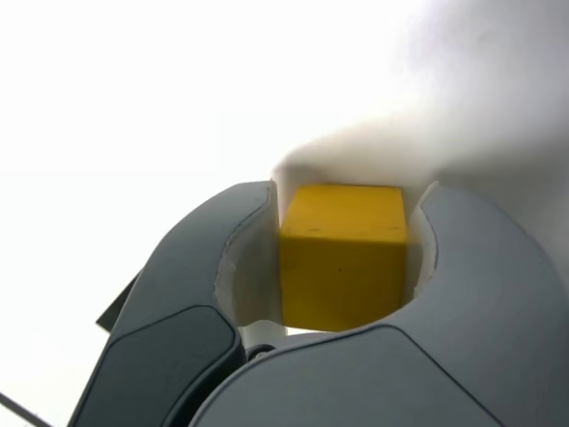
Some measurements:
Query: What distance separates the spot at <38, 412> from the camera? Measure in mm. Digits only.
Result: 320
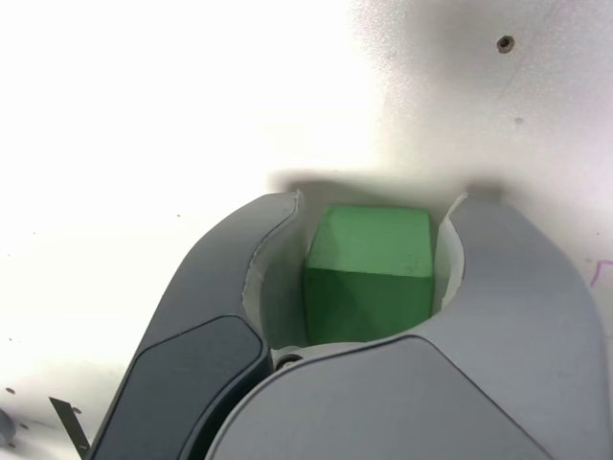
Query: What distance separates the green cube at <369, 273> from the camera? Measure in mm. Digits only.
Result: 110
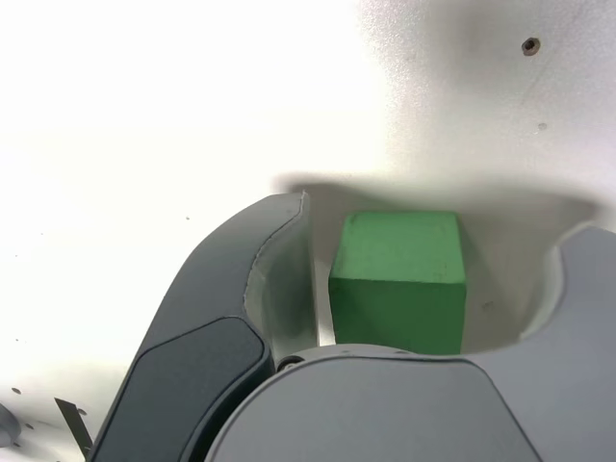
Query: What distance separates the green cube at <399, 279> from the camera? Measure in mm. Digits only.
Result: 107
